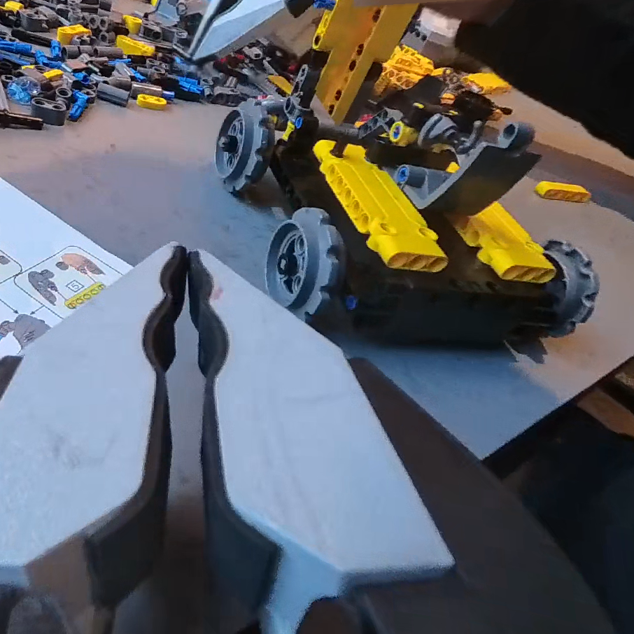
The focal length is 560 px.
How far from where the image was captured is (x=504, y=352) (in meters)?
0.248

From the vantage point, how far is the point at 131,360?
0.090 m

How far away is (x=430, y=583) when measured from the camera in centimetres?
6.8

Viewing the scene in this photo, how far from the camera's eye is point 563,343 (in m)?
0.272

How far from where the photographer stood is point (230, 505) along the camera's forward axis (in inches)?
2.80

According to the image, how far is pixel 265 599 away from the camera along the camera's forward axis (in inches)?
2.97

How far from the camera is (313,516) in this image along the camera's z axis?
0.072 m
